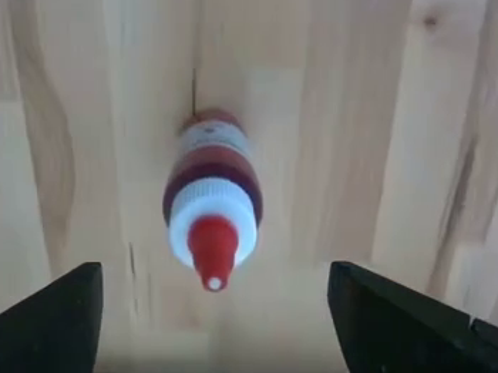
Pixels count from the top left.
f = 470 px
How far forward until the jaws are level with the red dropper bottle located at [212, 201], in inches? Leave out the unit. 1.4
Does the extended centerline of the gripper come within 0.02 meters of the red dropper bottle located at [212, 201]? Yep.
